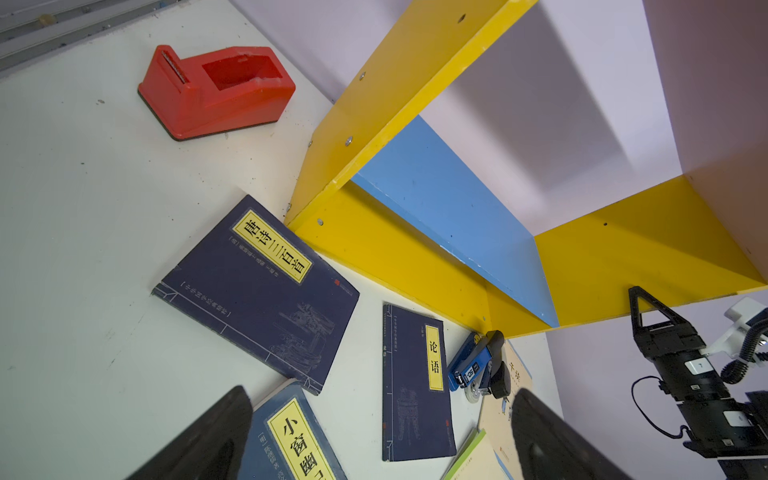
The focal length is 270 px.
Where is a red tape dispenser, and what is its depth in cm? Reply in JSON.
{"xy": [214, 105], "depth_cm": 29.2}
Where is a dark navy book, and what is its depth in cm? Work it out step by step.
Location: (252, 282)
Edge pixels: (198, 243), (343, 333)
Span in the image = √((343 − 198)² + (333 − 243)²) = 171 px
True span ≈ 19.1 cm
Distance = focal length × true span ÷ span in the image = 270 × 19.1 ÷ 171 = 30.2 cm
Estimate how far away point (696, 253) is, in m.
0.41
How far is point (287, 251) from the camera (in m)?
0.34
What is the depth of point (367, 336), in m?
0.39
